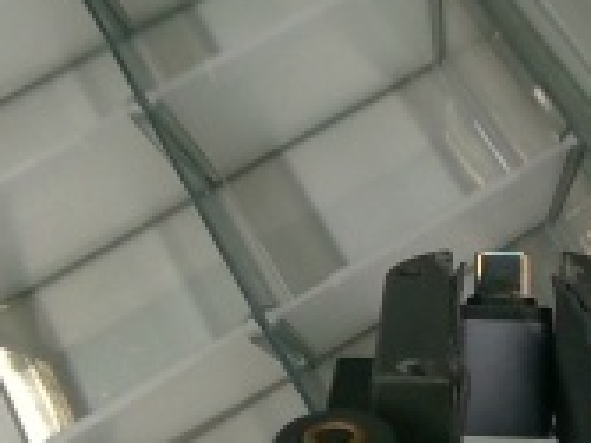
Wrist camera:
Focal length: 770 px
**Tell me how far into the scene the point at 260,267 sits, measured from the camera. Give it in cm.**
About 17.7 cm from the camera.

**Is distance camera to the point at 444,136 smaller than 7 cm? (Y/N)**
N

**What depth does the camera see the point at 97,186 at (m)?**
Estimated at 0.164 m.

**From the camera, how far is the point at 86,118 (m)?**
Depth: 0.198 m.

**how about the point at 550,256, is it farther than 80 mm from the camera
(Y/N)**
Y

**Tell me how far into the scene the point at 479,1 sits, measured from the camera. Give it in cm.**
Roughly 15.3 cm from the viewpoint.

